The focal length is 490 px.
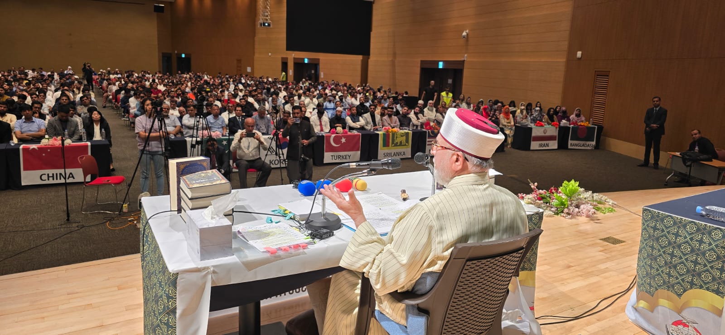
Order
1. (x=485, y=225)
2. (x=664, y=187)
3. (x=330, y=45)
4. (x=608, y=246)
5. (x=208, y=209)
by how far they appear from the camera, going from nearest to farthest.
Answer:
(x=485, y=225) → (x=208, y=209) → (x=608, y=246) → (x=664, y=187) → (x=330, y=45)

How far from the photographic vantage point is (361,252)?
6.14ft

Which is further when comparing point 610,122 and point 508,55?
point 508,55

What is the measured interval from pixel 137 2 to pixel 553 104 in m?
29.4

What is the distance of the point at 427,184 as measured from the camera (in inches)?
140

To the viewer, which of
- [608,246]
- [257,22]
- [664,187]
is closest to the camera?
[608,246]

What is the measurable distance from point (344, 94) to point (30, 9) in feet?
77.2

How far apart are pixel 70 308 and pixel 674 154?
1024 centimetres

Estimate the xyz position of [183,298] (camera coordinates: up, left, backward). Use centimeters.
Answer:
(-55, 74, -204)

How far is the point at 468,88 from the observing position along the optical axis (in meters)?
18.7

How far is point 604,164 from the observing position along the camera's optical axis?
445 inches

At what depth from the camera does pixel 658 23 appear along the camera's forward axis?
11898 millimetres

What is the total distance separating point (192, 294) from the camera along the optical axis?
2045 millimetres

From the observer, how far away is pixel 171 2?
117 feet

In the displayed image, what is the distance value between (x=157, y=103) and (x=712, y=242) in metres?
5.30

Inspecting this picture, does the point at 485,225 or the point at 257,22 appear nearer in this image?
the point at 485,225

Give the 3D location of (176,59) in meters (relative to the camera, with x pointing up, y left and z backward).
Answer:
(8.06, 13.94, -36.75)

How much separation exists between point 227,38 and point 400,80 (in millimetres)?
14860

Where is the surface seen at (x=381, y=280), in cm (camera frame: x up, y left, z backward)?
(-42, -7, -182)

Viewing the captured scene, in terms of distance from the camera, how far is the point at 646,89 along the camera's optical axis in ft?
40.8

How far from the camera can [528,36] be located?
15648 mm

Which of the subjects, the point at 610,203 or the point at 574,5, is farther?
the point at 574,5

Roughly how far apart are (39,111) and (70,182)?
2265 millimetres
